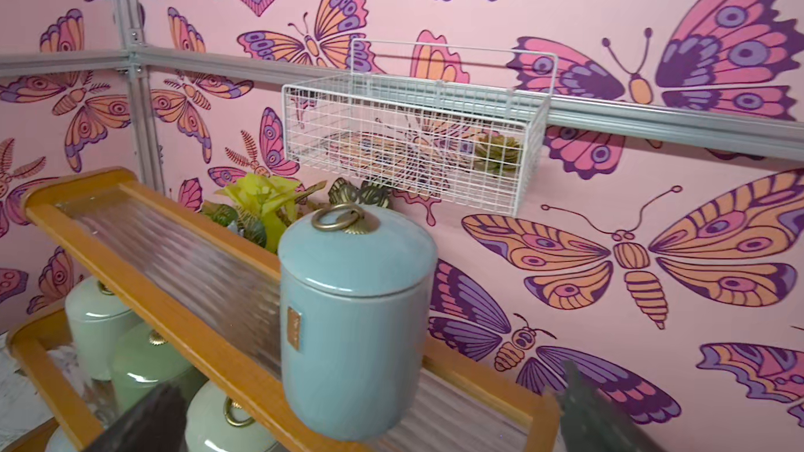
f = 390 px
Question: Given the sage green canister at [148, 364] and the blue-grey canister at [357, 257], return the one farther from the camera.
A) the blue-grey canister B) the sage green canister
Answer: B

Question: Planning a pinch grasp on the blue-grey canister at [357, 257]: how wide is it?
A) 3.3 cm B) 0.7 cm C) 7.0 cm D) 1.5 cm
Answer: C

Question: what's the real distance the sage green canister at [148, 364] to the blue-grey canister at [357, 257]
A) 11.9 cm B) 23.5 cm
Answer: B

